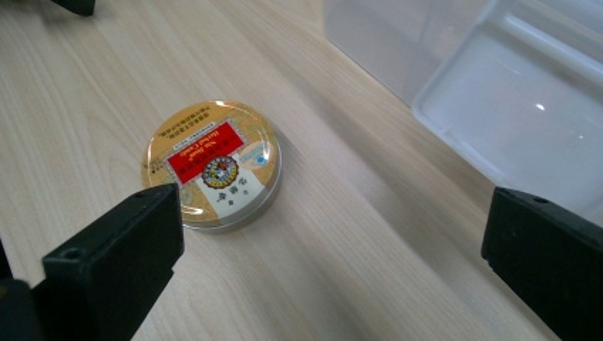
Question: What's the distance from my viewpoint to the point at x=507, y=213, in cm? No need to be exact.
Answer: Approximately 8cm.

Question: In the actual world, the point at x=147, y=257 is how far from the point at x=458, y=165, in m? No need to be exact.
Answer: 0.16m or so.

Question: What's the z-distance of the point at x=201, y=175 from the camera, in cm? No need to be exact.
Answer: 15cm or so.

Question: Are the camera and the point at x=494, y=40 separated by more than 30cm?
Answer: no

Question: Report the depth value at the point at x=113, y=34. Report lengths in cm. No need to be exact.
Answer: 24cm, roughly.

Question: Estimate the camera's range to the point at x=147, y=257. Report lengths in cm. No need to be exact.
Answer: Maybe 7cm.

